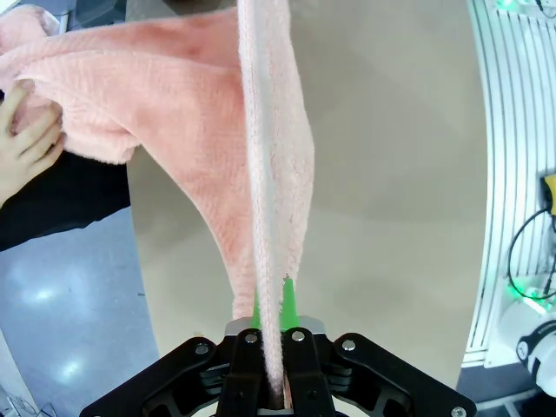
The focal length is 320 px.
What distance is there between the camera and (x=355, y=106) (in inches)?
16.96

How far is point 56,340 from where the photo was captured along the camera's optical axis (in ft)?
6.162

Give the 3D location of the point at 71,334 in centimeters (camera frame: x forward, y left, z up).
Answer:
(182.2, 148.8, -87.7)

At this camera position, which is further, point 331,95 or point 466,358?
point 466,358

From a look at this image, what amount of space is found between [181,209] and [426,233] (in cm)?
39.4

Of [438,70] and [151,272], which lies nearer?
[438,70]

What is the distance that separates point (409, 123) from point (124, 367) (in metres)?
2.149

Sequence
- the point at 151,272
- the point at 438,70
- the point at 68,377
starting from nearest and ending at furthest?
the point at 438,70, the point at 151,272, the point at 68,377

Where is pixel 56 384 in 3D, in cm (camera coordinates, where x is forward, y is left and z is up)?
(201.6, 196.6, -152.2)

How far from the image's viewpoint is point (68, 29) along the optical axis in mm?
1358

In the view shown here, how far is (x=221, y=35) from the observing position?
393 millimetres

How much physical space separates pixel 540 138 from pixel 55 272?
2.481 m

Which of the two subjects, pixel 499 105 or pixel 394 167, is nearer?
pixel 394 167

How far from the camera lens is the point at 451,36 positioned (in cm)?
38.1

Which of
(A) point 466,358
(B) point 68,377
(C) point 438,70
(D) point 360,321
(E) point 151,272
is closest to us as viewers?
(C) point 438,70

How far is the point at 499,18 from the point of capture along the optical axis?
462 millimetres

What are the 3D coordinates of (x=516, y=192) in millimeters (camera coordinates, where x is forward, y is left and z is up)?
(531, -504, 45)

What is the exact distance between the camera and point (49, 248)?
1710 mm

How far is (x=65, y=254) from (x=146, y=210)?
164.2cm

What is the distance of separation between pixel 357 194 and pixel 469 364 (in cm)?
55.3

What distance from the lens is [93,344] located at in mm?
1788

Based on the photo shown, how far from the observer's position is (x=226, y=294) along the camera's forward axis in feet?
1.709

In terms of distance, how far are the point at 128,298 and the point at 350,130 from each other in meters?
1.666
